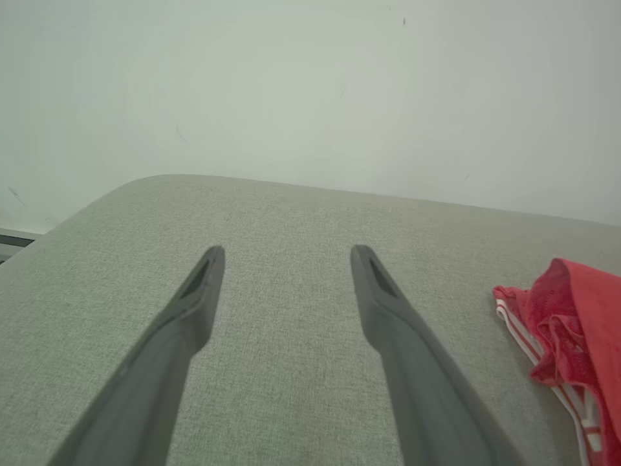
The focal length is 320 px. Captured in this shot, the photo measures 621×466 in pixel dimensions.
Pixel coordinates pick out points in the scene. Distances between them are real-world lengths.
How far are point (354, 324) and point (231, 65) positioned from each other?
550 millimetres

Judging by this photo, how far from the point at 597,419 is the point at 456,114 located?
0.553 meters

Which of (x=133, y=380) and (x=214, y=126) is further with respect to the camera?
(x=214, y=126)

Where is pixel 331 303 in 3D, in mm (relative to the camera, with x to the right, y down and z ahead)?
(17, 59, 262)

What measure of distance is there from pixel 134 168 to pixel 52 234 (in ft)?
1.320

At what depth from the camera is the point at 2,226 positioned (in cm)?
76.6

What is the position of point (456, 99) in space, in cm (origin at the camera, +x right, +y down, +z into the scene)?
(26.6, -24.4, 60.2)

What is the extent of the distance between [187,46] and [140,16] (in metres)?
0.100

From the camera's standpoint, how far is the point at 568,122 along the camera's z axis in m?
0.607

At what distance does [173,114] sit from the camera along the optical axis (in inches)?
24.90

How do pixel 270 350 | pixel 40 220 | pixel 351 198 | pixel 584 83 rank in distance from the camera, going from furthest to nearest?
pixel 40 220, pixel 584 83, pixel 351 198, pixel 270 350

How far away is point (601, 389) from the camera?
0.582 feet

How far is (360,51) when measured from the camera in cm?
57.3

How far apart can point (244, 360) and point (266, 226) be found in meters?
0.176

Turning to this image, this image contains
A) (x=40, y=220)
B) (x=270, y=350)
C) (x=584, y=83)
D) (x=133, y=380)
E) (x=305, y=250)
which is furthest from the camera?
(x=40, y=220)

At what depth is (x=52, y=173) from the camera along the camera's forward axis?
2.287 feet

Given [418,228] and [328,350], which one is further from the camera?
[418,228]

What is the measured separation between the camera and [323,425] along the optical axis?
185mm

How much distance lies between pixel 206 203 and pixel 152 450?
0.372 metres

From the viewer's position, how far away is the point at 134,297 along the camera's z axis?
0.817 ft

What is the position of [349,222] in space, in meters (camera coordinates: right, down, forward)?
(0.046, -0.012, 0.383)

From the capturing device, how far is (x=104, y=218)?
36.7 cm
